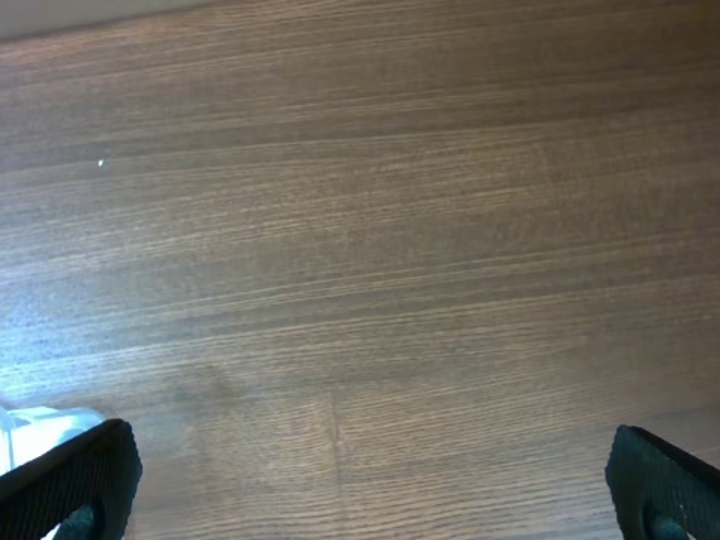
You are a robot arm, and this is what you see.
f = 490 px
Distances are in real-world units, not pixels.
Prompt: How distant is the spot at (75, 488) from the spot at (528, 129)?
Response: roughly 33.0 cm

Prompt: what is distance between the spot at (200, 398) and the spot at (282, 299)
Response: roughly 8.0 cm

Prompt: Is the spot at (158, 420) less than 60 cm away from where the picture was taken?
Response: yes

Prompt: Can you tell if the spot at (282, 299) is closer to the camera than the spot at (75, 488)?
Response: no

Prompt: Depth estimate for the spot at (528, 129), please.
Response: roughly 33.3 cm

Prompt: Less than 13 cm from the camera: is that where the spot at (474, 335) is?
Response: no

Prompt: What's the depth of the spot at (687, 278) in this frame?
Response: roughly 31.2 cm

